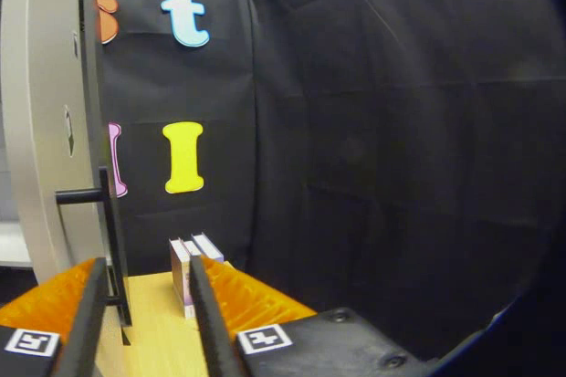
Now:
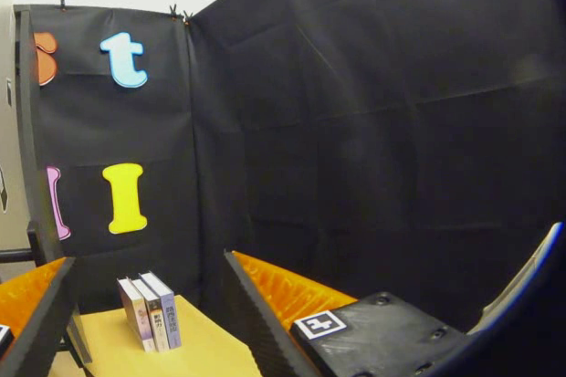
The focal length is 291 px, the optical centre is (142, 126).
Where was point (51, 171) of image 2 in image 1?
[112, 127]
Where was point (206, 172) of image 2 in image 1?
[266, 137]
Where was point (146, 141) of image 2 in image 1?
[207, 101]
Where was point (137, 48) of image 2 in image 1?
[198, 9]
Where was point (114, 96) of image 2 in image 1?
[176, 55]
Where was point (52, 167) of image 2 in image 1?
[113, 123]
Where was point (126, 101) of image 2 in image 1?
[188, 60]
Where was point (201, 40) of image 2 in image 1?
[263, 2]
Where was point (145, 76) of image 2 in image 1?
[207, 36]
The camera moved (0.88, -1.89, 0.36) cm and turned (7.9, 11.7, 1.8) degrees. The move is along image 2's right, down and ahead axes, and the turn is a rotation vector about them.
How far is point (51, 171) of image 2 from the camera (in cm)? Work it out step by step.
Match in image 1: (112, 127)
Lens distortion: too large to triangulate
Estimated depth ≈ 90.7 cm
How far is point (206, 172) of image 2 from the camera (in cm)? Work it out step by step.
Match in image 1: (266, 137)
Lens distortion: too large to triangulate
Estimated depth ≈ 103.4 cm
